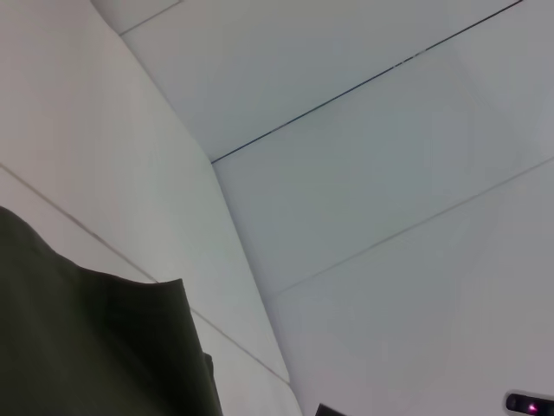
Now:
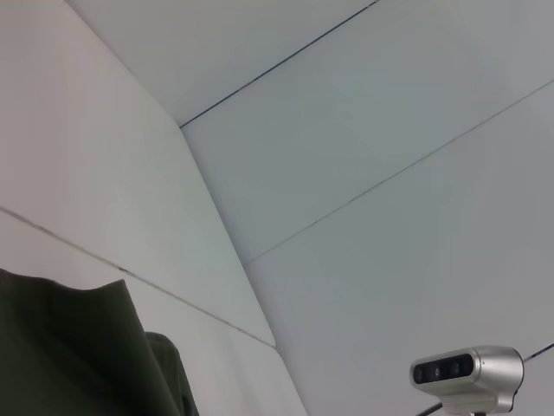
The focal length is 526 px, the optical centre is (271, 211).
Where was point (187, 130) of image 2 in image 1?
[218, 166]
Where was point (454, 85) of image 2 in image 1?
[481, 142]
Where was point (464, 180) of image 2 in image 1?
[487, 234]
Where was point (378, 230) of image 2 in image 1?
[399, 276]
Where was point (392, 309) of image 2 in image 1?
[409, 356]
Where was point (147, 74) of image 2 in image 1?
[187, 110]
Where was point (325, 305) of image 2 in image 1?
[342, 346]
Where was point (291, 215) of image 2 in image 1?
[313, 255]
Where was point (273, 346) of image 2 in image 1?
[288, 382]
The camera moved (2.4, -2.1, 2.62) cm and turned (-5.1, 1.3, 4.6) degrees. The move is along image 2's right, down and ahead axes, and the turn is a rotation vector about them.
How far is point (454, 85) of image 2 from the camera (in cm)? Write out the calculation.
Same point in image 1: (481, 142)
Lens distortion: small
Without the rotation = (481, 142) rotated by (5.1, -1.3, -4.6) degrees = (463, 78)
Shift in x = 463 − 454 = 9 px, too small to triangulate
Depth by eye ≈ 101.4 cm
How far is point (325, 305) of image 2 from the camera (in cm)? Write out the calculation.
Same point in image 1: (342, 346)
Lens distortion: small
Without the rotation = (342, 346) rotated by (5.1, -1.3, -4.6) degrees = (337, 291)
Shift in y = 291 − 305 = -14 px
Pixels from centre = 291 − 211 = 80 px
Depth = (focal length × move down − pixels from centre × move ahead) / shift = (526 × (-2.1) − 80 × 2.62) / (-14) = (-1104.6 − 209.6) / (-14) = -1314.2 / (-14) = 93.9 cm
